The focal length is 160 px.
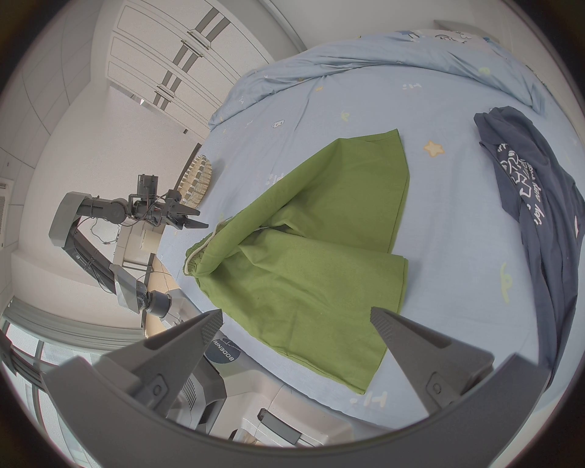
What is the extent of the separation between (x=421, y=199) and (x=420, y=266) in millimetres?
99

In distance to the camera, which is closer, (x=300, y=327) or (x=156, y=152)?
(x=300, y=327)

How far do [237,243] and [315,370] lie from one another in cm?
25.2

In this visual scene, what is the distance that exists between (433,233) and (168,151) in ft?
13.501

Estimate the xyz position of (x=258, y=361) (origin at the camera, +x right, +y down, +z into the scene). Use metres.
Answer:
(-0.063, 0.241, 0.247)

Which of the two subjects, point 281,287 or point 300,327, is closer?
point 300,327

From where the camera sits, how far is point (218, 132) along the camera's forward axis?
2.674 feet

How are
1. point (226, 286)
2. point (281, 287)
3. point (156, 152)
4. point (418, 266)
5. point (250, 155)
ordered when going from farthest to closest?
point (156, 152) → point (250, 155) → point (226, 286) → point (281, 287) → point (418, 266)

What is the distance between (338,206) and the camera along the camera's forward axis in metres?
0.252

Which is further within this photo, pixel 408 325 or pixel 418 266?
pixel 418 266

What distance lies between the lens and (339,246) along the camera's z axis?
0.185 m

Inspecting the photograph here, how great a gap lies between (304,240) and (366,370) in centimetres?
19.0

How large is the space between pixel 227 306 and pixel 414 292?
1.055ft

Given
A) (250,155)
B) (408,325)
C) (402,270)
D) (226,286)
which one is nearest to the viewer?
(408,325)

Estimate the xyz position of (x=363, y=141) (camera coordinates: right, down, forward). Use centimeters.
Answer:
(12.4, -16.1, 23.6)

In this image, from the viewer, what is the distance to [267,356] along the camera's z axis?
0.241m

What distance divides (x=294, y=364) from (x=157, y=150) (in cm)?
401.0

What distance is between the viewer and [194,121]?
145.8cm

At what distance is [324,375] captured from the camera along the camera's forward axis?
0.178 m

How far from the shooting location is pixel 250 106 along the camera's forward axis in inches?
27.37

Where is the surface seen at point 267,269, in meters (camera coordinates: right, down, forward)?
(-0.041, 0.056, 0.253)

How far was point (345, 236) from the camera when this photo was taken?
22.9cm

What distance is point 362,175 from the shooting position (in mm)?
240
